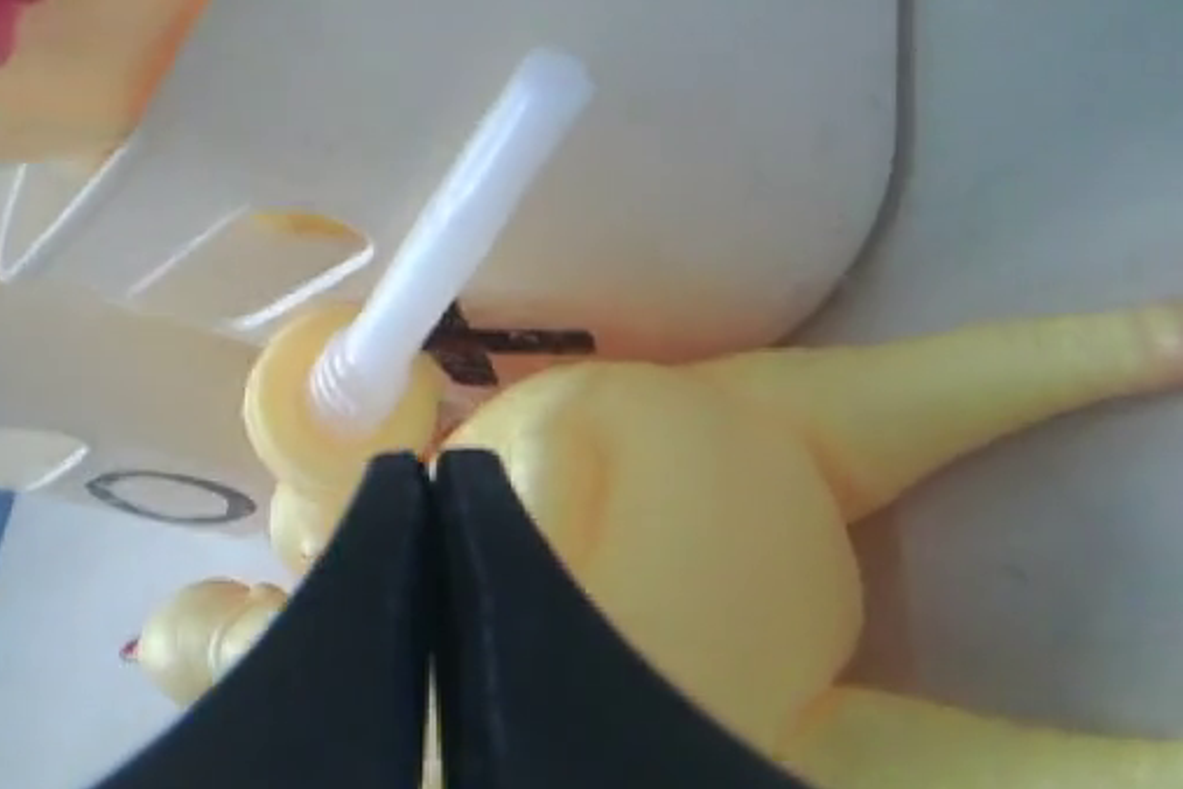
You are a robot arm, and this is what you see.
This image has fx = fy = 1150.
Jaw opening for the white tube located at column 360, row 379 in meters? Answer in a sentence.
Answer: The estimated width of the white tube located at column 360, row 379 is 0.013 m.
Camera-to-white tube located at column 360, row 379 range in meters? Answer in a sentence.
Answer: Seen from the camera, the white tube located at column 360, row 379 lies at a depth of 0.214 m.
